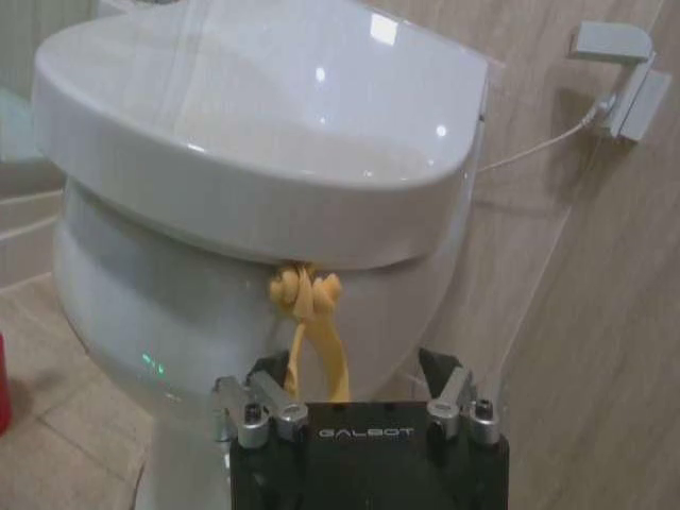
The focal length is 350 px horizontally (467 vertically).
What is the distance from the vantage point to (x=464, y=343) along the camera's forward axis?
77.5cm

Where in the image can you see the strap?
[315, 324]

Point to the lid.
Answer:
[276, 106]
